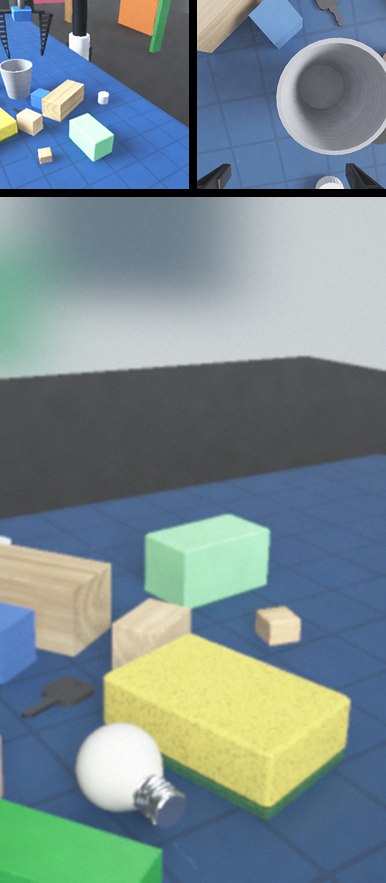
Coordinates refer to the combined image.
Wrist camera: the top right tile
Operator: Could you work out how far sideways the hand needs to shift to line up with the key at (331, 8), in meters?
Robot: right by 0.040
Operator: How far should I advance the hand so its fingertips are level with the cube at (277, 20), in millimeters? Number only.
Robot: 48
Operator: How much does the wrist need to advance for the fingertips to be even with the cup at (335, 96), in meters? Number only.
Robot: 0.078
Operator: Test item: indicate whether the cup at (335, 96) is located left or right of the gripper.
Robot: right
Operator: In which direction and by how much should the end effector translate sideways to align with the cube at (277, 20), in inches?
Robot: left by 0.5
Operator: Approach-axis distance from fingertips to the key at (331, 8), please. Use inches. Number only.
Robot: 3.1
